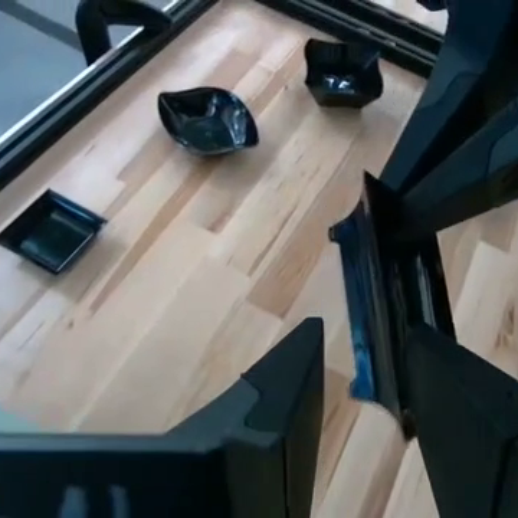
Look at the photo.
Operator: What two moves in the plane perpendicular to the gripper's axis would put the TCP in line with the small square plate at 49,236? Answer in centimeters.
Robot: 24.4 cm left, 5.6 cm down.
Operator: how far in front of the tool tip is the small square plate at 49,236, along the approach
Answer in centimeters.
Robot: 27.2 cm.
